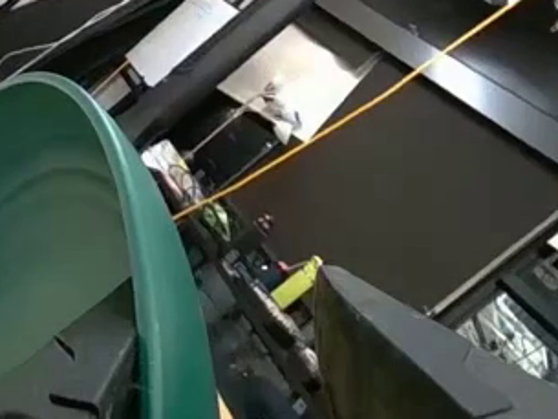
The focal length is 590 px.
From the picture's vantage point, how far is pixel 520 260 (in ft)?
10.87

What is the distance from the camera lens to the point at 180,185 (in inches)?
96.42

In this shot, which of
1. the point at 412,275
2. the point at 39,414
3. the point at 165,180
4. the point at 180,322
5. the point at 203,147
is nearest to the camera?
the point at 39,414

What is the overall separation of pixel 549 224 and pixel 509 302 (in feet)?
1.49

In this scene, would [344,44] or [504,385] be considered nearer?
[504,385]

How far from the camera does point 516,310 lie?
3241mm

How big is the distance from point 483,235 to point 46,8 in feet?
9.44

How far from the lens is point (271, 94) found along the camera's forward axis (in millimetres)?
3998

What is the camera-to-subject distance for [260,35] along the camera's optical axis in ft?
6.34

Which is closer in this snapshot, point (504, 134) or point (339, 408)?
point (339, 408)

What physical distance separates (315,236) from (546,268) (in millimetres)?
1160

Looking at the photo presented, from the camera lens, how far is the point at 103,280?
0.471ft

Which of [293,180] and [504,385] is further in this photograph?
[293,180]

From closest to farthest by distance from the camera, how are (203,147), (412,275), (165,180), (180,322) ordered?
1. (180,322)
2. (165,180)
3. (412,275)
4. (203,147)

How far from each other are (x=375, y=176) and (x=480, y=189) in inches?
21.66

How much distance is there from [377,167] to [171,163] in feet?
5.03

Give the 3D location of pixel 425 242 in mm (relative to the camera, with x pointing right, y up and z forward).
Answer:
(772, -174, 3418)

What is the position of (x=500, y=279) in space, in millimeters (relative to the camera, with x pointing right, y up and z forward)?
(1115, -353, 3308)

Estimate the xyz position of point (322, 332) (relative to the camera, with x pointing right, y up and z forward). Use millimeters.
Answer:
(7, -20, 100)

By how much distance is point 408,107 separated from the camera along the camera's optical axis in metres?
3.71

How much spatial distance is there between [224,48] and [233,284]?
2.605ft

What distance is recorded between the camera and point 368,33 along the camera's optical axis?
12.846 ft

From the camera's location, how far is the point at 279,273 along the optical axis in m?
2.49
